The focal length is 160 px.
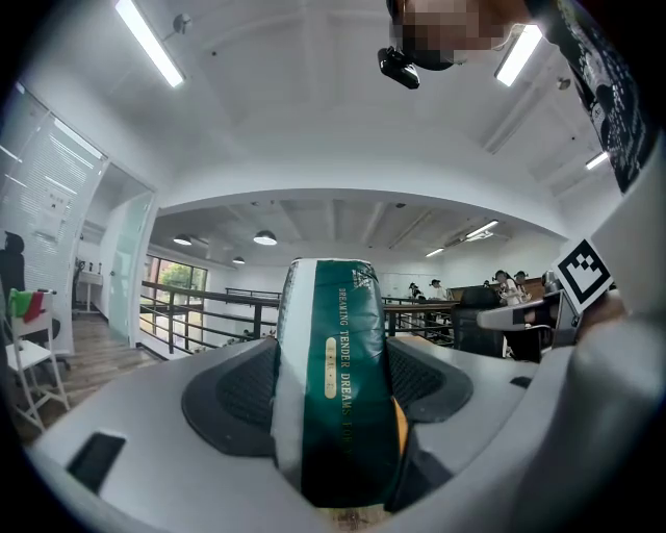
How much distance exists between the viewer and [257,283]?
7.209 m

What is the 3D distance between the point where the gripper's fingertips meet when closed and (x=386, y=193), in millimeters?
1792

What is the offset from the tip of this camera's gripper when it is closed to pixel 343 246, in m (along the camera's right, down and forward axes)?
(0.597, -0.973, 7.437)

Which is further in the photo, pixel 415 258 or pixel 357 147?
pixel 415 258

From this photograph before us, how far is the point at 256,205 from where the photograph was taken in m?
4.491

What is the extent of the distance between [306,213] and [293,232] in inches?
60.19

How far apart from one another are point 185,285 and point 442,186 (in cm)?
890.8

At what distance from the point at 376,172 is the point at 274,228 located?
5.246 metres

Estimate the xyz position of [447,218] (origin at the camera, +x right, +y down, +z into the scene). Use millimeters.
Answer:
(3668, -1484, 4181)

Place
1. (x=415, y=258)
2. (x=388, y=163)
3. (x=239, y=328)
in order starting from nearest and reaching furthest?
(x=388, y=163), (x=239, y=328), (x=415, y=258)

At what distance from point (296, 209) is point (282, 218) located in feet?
2.433

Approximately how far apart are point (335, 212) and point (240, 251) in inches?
209.04

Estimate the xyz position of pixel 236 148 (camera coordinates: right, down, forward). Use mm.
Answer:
(-1432, -1772, 1840)

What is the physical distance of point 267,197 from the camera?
1713 millimetres

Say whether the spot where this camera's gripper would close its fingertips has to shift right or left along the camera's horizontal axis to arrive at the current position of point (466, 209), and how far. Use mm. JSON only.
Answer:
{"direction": "right", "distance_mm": 1755}

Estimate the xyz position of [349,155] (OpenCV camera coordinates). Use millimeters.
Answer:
(215, -1335, 1682)

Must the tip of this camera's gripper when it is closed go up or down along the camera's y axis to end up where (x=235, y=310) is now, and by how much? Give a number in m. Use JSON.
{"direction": "down", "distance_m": 2.118}

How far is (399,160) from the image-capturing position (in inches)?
64.93

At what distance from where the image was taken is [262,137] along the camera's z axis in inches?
72.74

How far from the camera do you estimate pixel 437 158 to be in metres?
1.653

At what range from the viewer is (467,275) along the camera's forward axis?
16.975ft

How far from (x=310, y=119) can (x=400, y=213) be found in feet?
12.384

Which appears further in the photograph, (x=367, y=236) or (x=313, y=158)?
(x=367, y=236)

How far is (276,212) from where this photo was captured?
494.9 cm

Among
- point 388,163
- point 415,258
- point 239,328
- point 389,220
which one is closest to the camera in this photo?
point 388,163

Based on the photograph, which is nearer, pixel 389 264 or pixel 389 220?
pixel 389 220

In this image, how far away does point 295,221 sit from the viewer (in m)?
5.566
